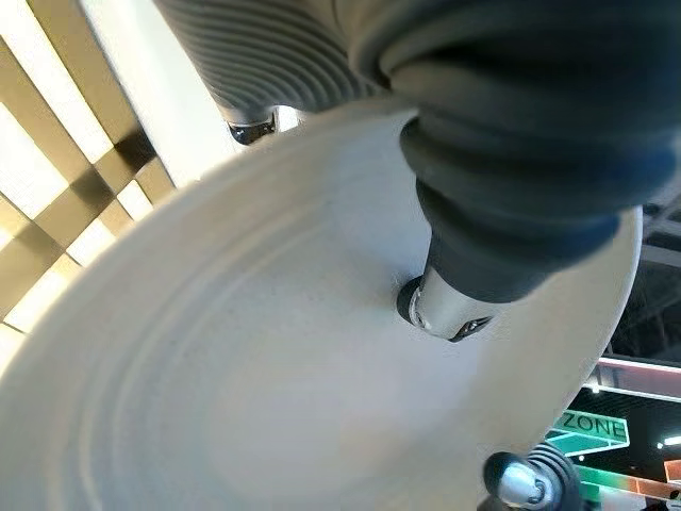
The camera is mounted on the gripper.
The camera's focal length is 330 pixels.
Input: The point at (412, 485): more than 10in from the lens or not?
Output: Nope
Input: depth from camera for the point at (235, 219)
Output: It's about 3.7in away.
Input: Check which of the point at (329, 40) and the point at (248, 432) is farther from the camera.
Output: Looks like the point at (248, 432).
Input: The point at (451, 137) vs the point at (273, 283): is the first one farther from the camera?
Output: Nope
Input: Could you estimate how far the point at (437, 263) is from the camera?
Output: It's roughly 3.9in from the lens.
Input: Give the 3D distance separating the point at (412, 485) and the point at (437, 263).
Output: Estimated: 5.5in.
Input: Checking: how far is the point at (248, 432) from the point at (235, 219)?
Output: I'd say 4.4in.
